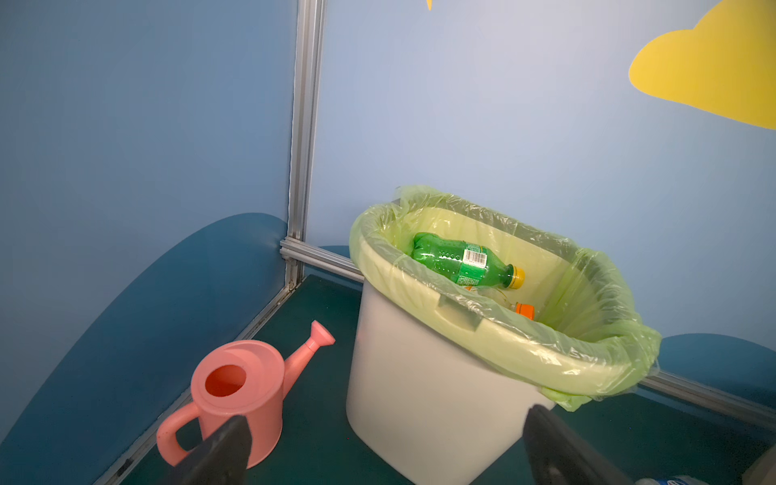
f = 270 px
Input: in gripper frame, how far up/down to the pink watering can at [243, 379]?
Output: Down: 165 millimetres.
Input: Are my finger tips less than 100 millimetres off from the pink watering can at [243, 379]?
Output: No.
